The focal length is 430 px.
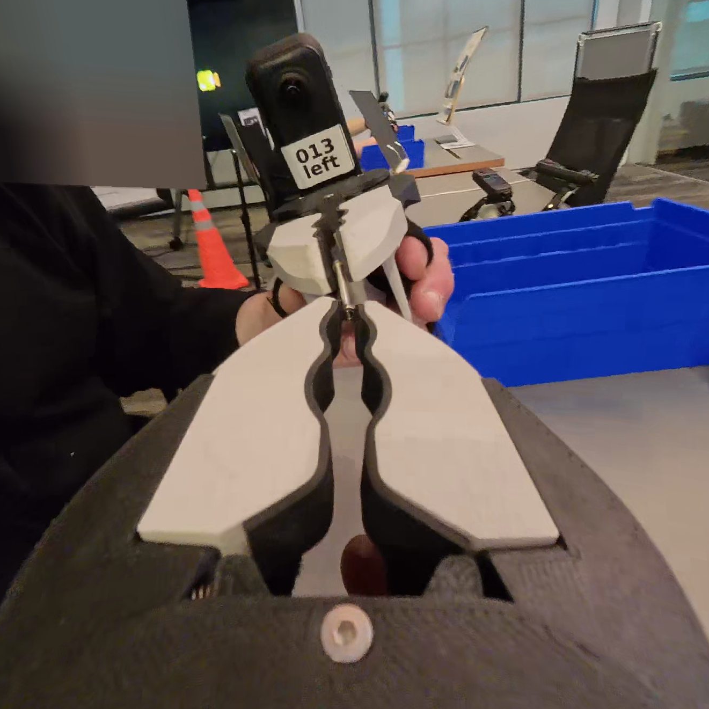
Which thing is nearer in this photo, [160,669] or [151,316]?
[160,669]

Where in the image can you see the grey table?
(667, 457)

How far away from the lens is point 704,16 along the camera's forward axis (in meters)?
4.039

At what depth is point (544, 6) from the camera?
13.858 feet

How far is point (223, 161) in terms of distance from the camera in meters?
4.334

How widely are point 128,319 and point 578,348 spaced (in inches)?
15.23

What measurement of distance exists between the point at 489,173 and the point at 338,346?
964 millimetres

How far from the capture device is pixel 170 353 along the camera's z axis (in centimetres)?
40.1

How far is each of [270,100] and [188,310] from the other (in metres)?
0.221

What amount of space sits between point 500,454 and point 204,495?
2.02 inches

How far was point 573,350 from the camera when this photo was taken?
37.2 centimetres

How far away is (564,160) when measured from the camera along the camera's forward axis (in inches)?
53.31

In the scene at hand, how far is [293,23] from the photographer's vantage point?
3.245m

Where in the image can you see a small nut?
[350,307]

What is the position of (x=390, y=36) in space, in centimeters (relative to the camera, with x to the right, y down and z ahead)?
(37.8, -338.0, 438.3)

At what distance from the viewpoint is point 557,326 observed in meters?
0.355

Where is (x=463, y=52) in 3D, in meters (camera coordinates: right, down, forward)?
(0.572, -1.600, 2.194)
